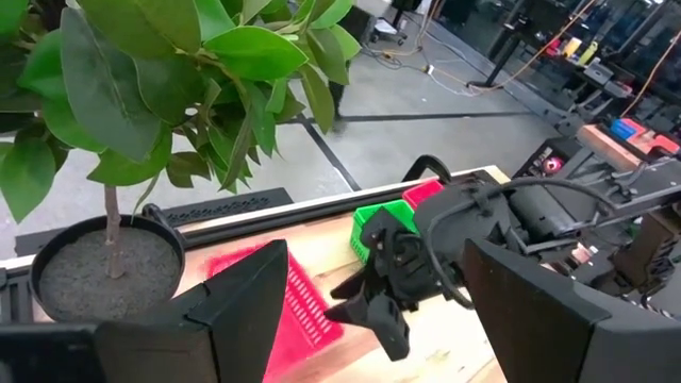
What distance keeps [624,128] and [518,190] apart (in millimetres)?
2137

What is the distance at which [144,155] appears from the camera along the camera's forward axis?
0.411 feet

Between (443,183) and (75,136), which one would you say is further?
(443,183)

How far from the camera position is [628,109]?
3325 millimetres

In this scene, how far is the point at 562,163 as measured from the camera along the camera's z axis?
244.7cm

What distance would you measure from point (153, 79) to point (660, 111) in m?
4.576

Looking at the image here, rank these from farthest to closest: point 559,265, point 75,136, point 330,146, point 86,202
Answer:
point 330,146 → point 86,202 → point 559,265 → point 75,136

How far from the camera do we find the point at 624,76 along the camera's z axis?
3.389 metres

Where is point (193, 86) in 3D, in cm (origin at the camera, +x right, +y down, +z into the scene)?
(-6.0, -4.3, 13.6)

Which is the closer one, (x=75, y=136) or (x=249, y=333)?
(x=249, y=333)

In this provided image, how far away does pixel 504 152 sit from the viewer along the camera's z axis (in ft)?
11.084

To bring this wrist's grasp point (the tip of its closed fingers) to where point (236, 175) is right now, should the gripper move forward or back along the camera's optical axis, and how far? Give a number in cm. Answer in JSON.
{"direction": "forward", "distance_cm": 4.4}

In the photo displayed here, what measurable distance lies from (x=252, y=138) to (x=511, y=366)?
14.5 centimetres

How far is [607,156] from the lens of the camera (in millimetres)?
1732

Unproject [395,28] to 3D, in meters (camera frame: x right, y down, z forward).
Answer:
(0.698, -2.280, 4.685)

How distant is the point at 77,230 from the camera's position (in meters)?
0.333

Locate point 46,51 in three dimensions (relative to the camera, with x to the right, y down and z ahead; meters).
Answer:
(-0.091, -0.044, 0.105)

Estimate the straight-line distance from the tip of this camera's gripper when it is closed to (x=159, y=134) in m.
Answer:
0.094

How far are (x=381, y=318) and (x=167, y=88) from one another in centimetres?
26.3

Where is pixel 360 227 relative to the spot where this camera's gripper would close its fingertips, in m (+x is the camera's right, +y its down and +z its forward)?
(0.015, 0.032, 0.438)

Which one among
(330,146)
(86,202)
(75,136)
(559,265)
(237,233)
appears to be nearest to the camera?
(75,136)

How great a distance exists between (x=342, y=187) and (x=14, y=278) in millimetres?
1780

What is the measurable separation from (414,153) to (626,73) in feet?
8.183

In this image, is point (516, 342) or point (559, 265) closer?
point (516, 342)

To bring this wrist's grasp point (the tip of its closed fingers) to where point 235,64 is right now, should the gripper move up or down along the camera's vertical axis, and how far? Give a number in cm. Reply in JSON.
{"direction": "up", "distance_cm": 6.9}

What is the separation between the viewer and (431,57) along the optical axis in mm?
4813

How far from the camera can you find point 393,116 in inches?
120.99
